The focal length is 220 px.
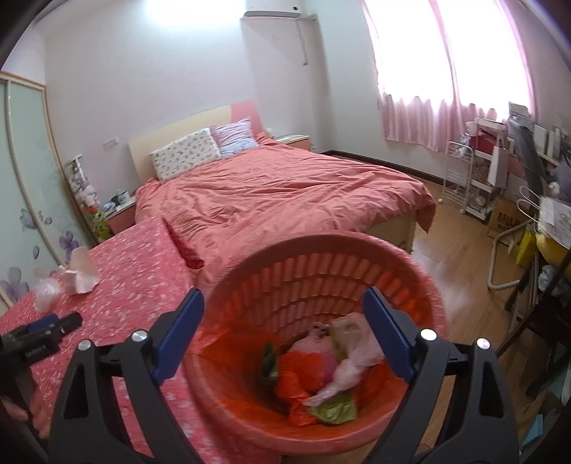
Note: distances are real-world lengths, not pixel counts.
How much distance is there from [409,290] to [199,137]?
7.478 ft

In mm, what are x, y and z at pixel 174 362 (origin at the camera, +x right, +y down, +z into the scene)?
(-47, 56, 74)

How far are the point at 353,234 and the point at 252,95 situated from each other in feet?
8.613

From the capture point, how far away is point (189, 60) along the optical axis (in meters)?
1.705

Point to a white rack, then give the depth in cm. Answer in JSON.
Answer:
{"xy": [460, 178], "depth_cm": 153.6}

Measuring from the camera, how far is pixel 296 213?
2.748ft

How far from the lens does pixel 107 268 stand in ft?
1.074

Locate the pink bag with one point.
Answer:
[82,271]

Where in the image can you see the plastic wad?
[48,291]

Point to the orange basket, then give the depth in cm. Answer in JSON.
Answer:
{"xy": [321, 246], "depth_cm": 31.8}

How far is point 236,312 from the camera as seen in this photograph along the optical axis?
0.938 feet

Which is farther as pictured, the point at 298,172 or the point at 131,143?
the point at 131,143

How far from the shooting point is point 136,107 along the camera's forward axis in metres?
1.652

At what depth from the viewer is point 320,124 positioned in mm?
2882

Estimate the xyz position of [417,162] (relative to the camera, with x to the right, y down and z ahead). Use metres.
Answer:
(1.454, -0.782, 1.997)

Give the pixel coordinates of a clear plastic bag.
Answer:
[352, 364]

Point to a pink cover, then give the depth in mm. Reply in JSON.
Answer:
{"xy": [286, 193], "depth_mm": 1079}

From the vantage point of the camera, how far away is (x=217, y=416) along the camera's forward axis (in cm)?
12.9

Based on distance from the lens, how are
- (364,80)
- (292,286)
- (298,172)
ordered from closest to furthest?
(292,286) → (298,172) → (364,80)

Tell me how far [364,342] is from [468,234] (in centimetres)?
154.1

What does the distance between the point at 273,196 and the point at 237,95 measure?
74.17 inches

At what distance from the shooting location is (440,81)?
124.6 centimetres

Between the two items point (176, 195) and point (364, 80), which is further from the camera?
point (364, 80)
